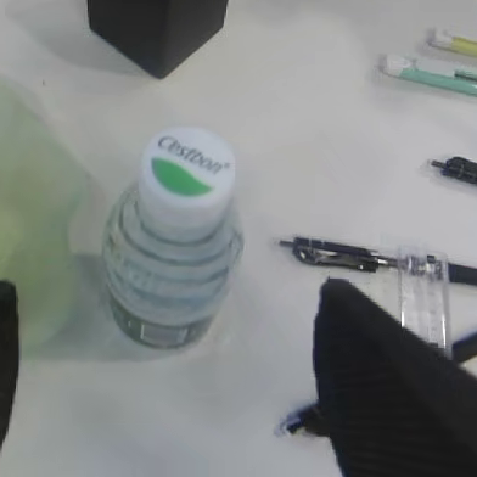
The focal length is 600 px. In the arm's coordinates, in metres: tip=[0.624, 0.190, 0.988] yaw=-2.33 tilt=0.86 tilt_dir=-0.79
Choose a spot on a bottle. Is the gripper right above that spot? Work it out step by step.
Bottle: at (172, 239)
Where the gripper would land: (140, 425)
Gap right in the picture ≈ 0.007 m
Gap up in the picture ≈ 0.048 m
Picture right, in the arm's axes = (cos(yaw), sin(yaw)) = (cos(-2.33), sin(-2.33)) = (-0.688, -0.725)
Picture up, in the arm's axes = (-sin(yaw), cos(yaw)) = (0.725, -0.688)
Move = gap right * picture right + gap up * picture up = 0.007 * (-0.688, -0.725) + 0.048 * (0.725, -0.688) = (0.030, -0.038) m
Target = tip + move = (0.624, 0.190) + (0.030, -0.038) = (0.654, 0.152) m
Length of the move = sqrt(0.030^2 + (-0.038)^2) = 0.048 m
Lined up (within 0.02 m)? 0.048 >= 0.02, so no
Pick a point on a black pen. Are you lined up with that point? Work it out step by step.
Black pen: at (461, 169)
Where the gripper would land: (140, 425)
Gap right in the picture ≈ 0.201 m
Gap up in the picture ≈ 0.153 m
Picture right, in the arm's axes = (cos(yaw), sin(yaw)) = (cos(-2.33), sin(-2.33)) = (-0.688, -0.725)
Picture up, in the arm's axes = (-sin(yaw), cos(yaw)) = (0.725, -0.688)
Move = gap right * picture right + gap up * picture up = 0.201 * (-0.688, -0.725) + 0.153 * (0.725, -0.688) = (-0.027, -0.251) m
Target = tip + move = (0.624, 0.190) + (-0.027, -0.251) = (0.597, -0.061) m
Length of the move = sqrt((-0.027)^2 + (-0.251)^2) = 0.252 m
Lined up (within 0.02 m)? 0.252 >= 0.02, so no
